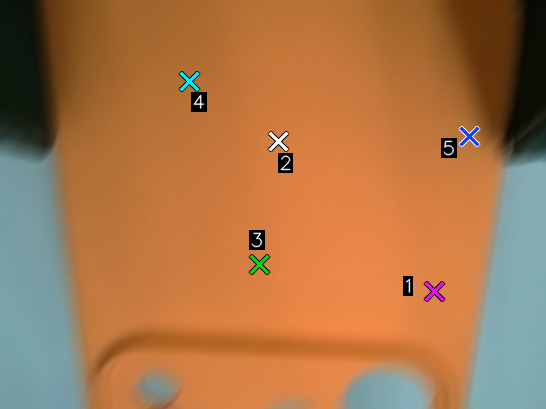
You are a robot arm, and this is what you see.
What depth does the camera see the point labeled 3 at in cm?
9.2
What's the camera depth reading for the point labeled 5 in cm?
8.2
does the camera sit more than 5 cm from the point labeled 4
yes
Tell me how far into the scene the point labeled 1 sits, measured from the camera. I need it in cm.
9.1
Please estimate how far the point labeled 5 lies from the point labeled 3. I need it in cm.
3.7
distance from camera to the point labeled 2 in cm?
8.5
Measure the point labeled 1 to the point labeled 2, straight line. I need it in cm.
3.4
